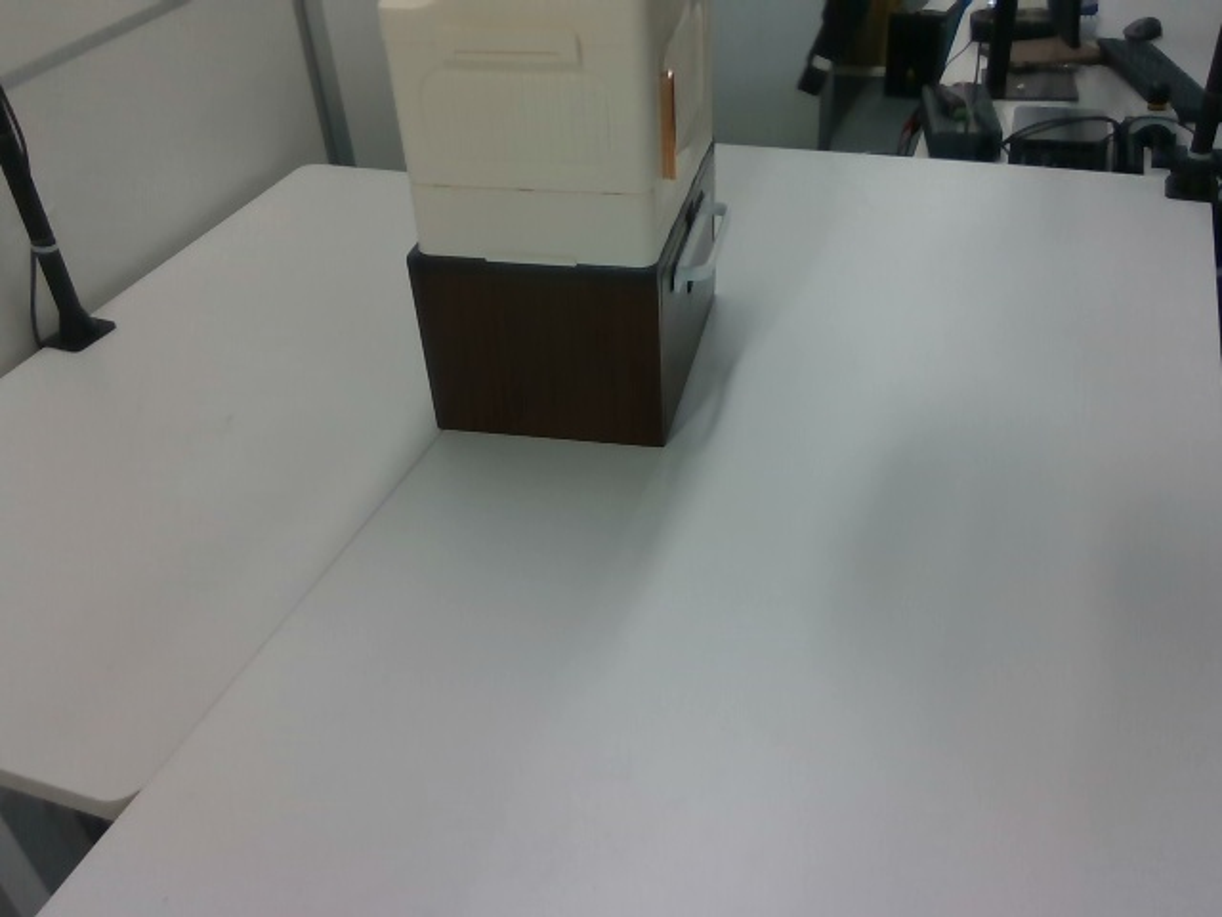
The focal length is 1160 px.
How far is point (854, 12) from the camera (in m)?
0.969
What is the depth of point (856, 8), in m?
0.966
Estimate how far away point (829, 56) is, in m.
1.013
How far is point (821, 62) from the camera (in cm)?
102.5
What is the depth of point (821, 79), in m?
1.036
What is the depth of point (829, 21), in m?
0.979
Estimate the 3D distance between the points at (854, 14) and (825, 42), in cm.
3.4
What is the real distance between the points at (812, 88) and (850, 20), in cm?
7.7
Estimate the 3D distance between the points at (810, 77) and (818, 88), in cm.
1.5
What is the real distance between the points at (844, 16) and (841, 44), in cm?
2.4
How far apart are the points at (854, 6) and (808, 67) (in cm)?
7.7
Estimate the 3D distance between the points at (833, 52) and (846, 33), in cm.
2.0
